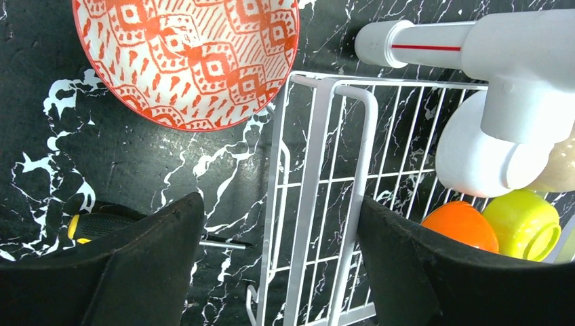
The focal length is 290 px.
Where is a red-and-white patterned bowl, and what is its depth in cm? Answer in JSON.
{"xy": [192, 58], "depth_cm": 20.3}
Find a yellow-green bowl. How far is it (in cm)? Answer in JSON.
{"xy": [521, 216], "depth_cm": 33.6}
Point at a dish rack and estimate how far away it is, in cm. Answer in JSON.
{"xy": [322, 298], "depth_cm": 37.8}
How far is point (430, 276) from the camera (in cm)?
7.3
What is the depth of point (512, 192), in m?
0.356
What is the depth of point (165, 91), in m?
0.191
